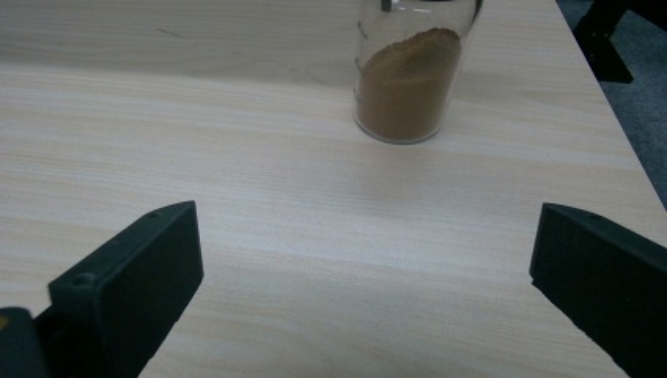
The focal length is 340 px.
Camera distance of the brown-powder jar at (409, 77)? Roughly 18 cm from the viewpoint.
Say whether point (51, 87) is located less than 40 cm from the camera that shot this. yes
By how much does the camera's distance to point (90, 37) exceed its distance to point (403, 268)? Point (90, 37) is 13 cm farther back.
